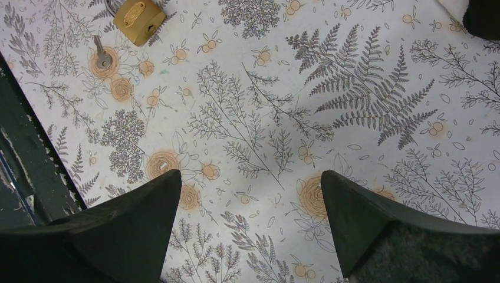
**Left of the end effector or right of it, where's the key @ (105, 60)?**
Should be left.

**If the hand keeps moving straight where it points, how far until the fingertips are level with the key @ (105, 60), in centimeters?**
That'd be 18.6 cm.

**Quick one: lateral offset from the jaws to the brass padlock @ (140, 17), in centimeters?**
Around 12.1 cm left.

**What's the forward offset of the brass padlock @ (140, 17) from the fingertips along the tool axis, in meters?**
About 0.199 m.

